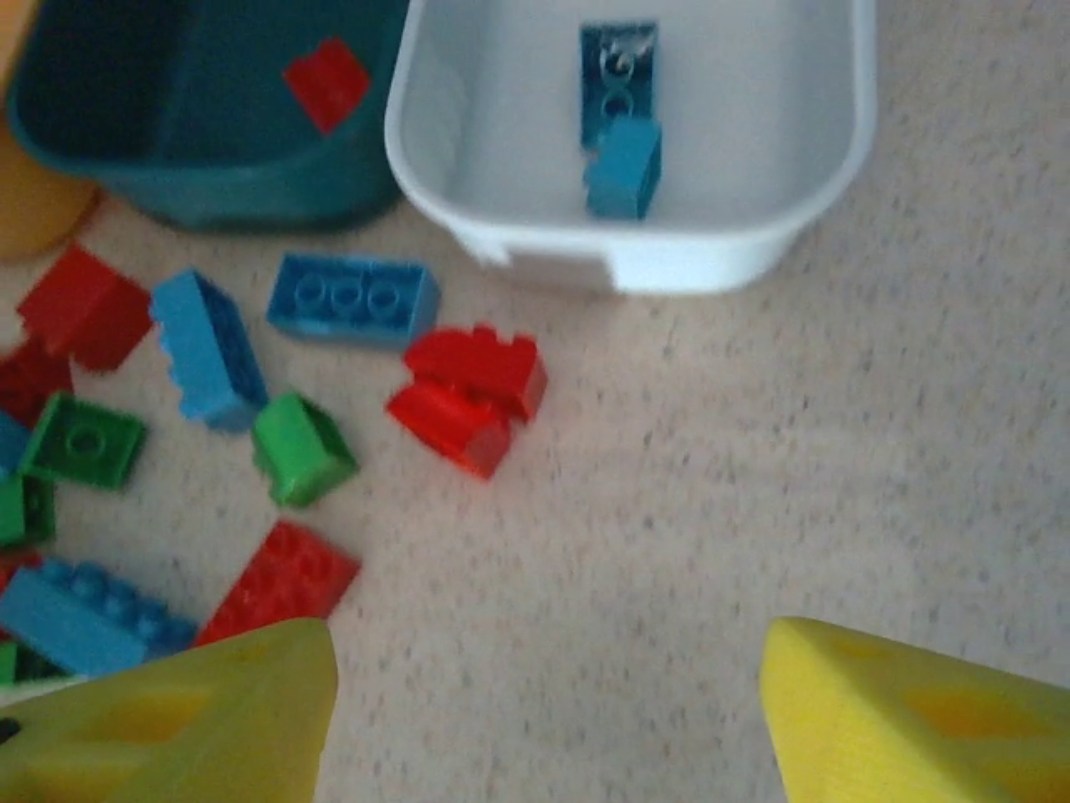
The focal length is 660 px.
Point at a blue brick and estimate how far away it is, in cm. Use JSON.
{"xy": [340, 300], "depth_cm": 26.6}
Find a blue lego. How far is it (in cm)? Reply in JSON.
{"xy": [218, 377], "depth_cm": 25.0}
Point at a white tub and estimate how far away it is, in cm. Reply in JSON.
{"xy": [763, 82], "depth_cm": 28.4}
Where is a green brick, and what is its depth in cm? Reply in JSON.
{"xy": [303, 452], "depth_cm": 23.7}
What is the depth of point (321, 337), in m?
0.271
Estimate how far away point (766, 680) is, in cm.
9.3
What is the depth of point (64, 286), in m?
0.273
